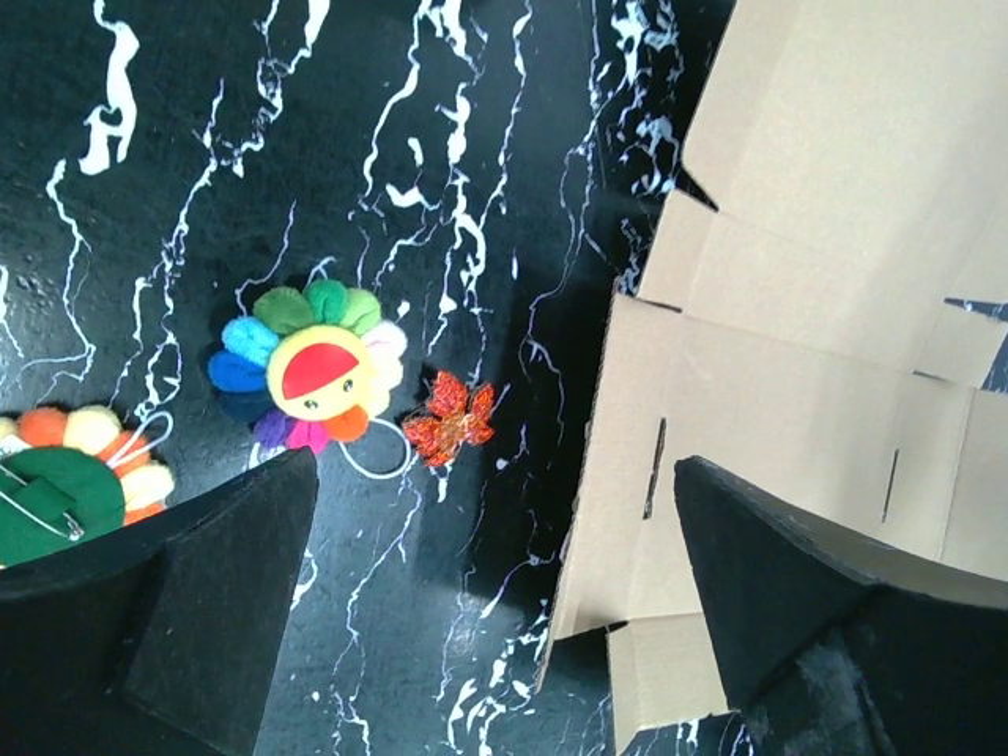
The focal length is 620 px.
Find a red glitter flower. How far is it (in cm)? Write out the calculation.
Location: (438, 437)
Edge pixels: (425, 463), (472, 393)
Apparent size = √((472 − 425)² + (463 − 393)²) = 84 px
Actual size ≈ 3.9 cm
Depth = focal length × actual size / apparent size = 620 × 3.9 / 84 = 28.8 cm
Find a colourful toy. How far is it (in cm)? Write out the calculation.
Location: (309, 369)
Edge pixels: (242, 422), (379, 311)
Apparent size = √((379 − 242)² + (422 − 311)²) = 176 px
Actual size ≈ 6.7 cm
Depth = focal length × actual size / apparent size = 620 × 6.7 / 176 = 23.6 cm
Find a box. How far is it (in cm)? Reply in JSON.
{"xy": [793, 347], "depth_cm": 40.0}
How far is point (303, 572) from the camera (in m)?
0.26
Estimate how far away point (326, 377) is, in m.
0.23
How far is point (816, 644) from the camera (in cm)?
8.5
